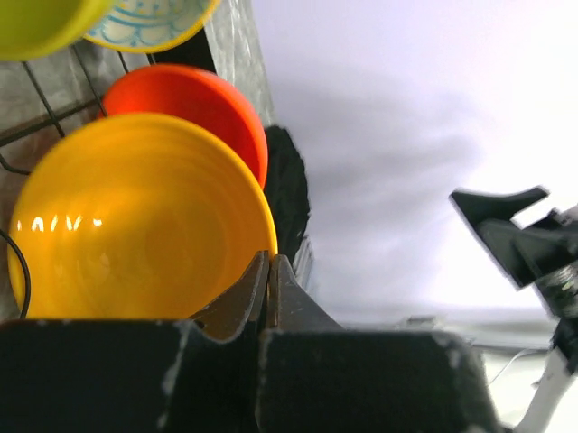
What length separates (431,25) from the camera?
1.725 ft

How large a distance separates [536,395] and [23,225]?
0.640 metres

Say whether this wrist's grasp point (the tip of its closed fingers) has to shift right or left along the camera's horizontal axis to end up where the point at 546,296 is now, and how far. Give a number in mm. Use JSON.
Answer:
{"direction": "right", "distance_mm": 315}

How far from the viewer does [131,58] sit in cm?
27.2

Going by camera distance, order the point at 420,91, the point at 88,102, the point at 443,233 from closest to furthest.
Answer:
the point at 88,102 → the point at 420,91 → the point at 443,233

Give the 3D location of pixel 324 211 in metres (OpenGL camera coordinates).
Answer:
(0.078, 0.015, -0.753)

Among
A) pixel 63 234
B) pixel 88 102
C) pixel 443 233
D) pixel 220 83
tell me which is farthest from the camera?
pixel 443 233

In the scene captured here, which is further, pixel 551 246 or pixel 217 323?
pixel 551 246

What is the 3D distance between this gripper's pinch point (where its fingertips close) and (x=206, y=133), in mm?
66

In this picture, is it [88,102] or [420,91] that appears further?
[420,91]

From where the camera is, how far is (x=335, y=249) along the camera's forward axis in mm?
807

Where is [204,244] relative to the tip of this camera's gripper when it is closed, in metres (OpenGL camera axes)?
(-0.038, 0.004, -0.038)

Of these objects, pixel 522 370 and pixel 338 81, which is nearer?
pixel 338 81

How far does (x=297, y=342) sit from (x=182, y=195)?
0.164 metres

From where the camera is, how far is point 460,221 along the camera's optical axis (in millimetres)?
703

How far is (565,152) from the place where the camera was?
0.591m

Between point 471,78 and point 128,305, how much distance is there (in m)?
0.592

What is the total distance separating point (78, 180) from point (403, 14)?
0.534 meters

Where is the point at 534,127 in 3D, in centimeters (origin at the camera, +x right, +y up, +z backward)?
(40.7, 15.1, -57.7)

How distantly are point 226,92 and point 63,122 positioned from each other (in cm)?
10.4

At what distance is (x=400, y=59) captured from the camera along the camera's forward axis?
55.9cm

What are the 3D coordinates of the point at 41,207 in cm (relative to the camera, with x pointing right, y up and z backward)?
(-11.4, 0.5, -16.2)

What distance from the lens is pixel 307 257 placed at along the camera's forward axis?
2.590 feet

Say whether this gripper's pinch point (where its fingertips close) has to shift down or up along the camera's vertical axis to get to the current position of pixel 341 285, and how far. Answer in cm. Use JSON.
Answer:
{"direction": "down", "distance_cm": 14.6}

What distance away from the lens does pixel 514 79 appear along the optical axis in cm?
54.4

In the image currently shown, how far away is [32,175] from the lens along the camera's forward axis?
0.154m

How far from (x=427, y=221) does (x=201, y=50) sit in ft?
1.955
